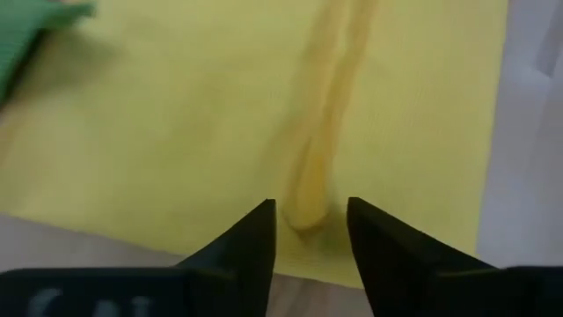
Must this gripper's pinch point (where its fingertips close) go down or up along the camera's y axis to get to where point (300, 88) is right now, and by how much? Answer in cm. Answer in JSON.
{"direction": "up", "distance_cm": 5.5}

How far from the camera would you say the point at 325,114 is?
140 mm

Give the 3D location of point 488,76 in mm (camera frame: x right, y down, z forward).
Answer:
(118, -49, 163)

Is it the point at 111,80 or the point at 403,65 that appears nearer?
the point at 111,80

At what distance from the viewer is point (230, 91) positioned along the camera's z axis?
0.444ft

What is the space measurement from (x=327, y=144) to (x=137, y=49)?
99mm

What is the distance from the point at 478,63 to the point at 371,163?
0.306 ft

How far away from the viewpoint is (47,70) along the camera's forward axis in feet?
0.391

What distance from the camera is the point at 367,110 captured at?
0.144m

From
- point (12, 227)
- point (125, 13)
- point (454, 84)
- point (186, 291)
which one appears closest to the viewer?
point (186, 291)

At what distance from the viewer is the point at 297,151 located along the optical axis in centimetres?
13.4

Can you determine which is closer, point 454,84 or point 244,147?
point 244,147

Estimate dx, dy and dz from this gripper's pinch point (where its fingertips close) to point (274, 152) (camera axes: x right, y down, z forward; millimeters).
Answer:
(-14, -23, 24)

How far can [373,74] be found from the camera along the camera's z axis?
0.148m

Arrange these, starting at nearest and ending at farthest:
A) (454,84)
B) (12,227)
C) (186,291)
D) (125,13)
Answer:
(186,291), (12,227), (125,13), (454,84)

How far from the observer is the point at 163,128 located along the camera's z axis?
12.6 cm

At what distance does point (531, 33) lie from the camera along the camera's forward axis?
0.181 metres

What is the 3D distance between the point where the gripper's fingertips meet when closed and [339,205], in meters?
0.027

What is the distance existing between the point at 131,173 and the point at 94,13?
0.076 m

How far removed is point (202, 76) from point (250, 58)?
0.082 feet

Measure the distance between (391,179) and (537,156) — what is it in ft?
0.322

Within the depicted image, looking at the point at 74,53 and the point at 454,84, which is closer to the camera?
the point at 74,53

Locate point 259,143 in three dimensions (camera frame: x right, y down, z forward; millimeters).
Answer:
(-11, -8, 133)

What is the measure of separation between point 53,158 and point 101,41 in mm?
55

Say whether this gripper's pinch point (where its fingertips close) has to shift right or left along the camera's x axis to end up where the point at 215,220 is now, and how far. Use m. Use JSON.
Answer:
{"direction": "left", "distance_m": 0.040}

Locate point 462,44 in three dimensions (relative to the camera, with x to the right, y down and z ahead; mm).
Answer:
(103, -67, 163)

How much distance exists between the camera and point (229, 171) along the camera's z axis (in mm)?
128
